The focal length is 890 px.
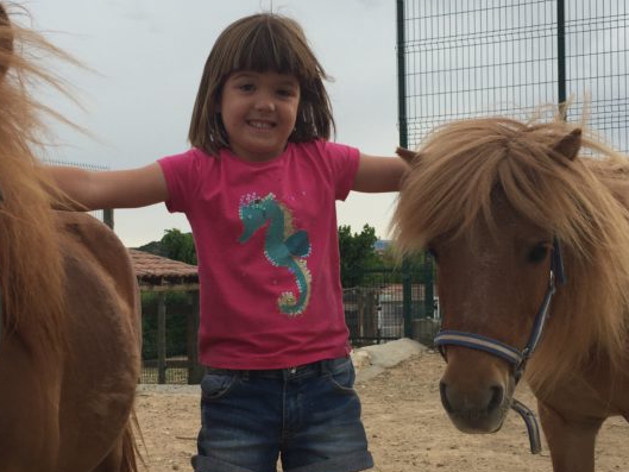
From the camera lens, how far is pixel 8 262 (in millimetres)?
2016

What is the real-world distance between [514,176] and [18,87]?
1331 mm

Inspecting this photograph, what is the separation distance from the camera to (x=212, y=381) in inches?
90.4

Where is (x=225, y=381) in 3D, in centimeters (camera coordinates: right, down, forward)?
(-23, 37, 228)

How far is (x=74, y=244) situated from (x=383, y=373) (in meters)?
7.44

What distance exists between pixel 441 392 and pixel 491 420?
173mm

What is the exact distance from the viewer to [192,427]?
7340 millimetres

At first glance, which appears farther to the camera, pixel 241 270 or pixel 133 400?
pixel 133 400

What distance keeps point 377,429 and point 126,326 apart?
15.1 feet

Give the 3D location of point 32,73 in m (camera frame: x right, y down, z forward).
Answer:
(-0.62, -0.36, 1.95)

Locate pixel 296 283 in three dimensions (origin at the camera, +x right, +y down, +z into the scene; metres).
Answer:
(-0.05, 0.12, 2.33)

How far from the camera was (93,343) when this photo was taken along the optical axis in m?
2.59

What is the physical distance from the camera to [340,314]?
7.90 feet

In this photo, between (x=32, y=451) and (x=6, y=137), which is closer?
(x=6, y=137)

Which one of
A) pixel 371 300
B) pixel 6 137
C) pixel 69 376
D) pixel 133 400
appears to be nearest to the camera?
pixel 6 137

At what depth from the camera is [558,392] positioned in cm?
310

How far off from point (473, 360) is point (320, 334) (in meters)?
0.40

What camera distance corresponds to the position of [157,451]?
6414 millimetres

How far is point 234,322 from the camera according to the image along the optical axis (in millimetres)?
2299

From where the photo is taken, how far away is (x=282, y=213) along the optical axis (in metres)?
2.37

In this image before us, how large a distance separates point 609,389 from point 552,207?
2.74 ft

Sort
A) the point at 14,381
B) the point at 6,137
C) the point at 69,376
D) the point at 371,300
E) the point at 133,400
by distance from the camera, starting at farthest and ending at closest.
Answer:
the point at 371,300, the point at 133,400, the point at 69,376, the point at 14,381, the point at 6,137
